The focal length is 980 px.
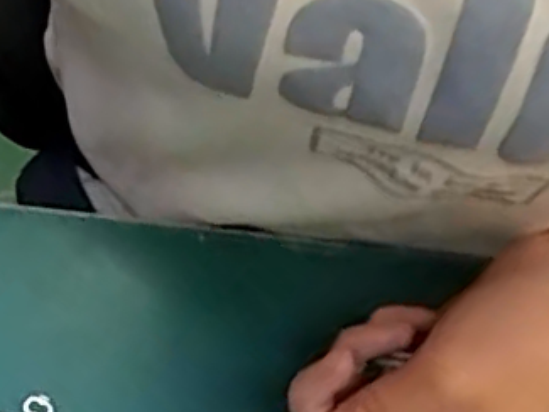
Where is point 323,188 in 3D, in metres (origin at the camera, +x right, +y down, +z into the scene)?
(0.015, -0.006, 0.327)

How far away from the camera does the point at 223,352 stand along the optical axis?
0.366 meters

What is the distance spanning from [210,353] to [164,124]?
9.1cm

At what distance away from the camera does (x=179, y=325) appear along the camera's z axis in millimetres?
368

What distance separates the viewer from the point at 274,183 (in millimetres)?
335

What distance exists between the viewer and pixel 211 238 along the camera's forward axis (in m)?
0.379

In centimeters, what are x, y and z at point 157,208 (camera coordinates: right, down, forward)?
(-4.9, 0.1, 40.5)

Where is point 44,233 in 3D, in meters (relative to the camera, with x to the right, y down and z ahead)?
(-0.088, 0.011, 0.369)

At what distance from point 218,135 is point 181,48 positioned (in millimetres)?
59

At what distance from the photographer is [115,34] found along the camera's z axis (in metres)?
0.292

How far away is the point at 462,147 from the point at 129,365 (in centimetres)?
15.7

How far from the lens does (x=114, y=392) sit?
0.355 metres

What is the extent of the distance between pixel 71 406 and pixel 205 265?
74 millimetres

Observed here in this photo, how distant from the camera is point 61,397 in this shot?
35.1 cm

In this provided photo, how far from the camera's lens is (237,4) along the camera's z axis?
238 millimetres

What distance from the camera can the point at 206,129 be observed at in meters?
0.311
